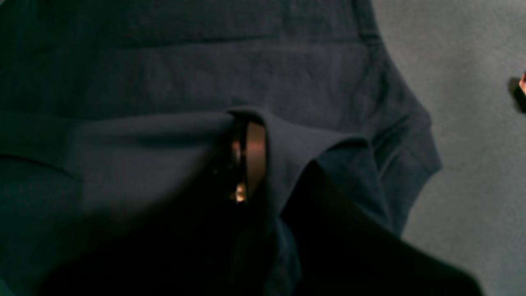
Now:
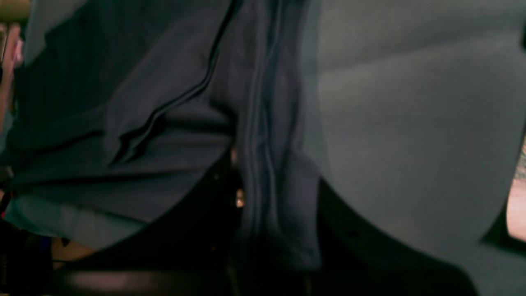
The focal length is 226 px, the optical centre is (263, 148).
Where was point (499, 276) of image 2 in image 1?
out of view
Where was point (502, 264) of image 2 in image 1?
out of view
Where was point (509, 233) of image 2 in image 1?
out of view
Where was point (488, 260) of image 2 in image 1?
out of view
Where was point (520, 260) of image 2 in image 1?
out of view
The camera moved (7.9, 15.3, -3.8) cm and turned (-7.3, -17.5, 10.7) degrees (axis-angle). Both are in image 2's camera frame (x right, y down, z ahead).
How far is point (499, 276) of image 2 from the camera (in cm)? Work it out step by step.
In image 1: out of view, so can't triangulate
Depth by eye ≈ 9.2 cm
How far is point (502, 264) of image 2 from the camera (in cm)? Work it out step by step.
In image 1: out of view, so can't triangulate
Depth by eye ≈ 9.2 cm
